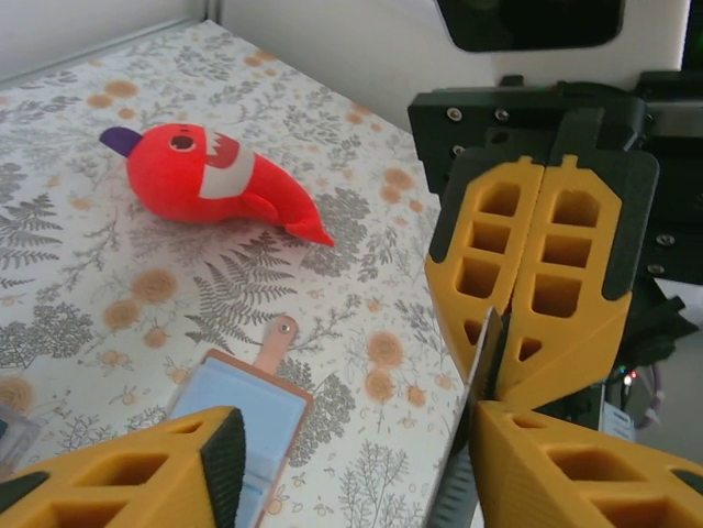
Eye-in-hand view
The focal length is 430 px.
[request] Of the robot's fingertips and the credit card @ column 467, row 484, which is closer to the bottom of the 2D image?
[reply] The credit card @ column 467, row 484
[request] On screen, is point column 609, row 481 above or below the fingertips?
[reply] Below
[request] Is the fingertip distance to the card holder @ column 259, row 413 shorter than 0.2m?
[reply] No
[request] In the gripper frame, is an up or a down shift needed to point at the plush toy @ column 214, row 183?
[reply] Down
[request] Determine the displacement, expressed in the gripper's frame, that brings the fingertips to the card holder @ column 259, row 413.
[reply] 0.078m left, 0.197m down and 0.204m forward
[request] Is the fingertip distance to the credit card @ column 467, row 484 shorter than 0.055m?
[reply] Yes
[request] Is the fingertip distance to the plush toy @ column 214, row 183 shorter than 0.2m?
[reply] No
